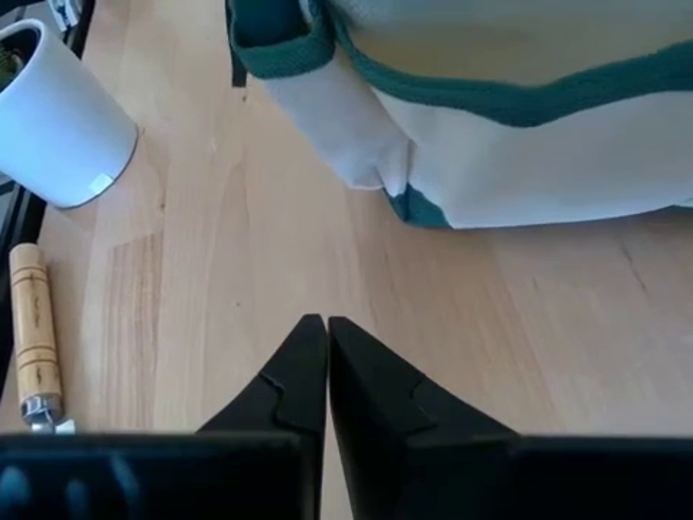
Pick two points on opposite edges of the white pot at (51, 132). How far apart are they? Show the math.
Actual span ≈ 7.0 cm
Opposite edges: (2, 171), (87, 69)
Apparent span = √((87 - 2)² + (171 - 69)²) = 133 px
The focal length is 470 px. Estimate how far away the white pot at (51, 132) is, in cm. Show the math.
Depth = focal length × actual span / apparent span = 470 × 7.0 / 133 = 24.7 cm
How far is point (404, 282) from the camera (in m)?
0.171
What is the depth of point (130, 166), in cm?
27.2
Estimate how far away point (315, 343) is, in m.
0.089
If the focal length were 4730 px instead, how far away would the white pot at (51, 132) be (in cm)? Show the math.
Depth = focal length × actual span / apparent span = 4730 × 7.0 / 133 = 248.9 cm
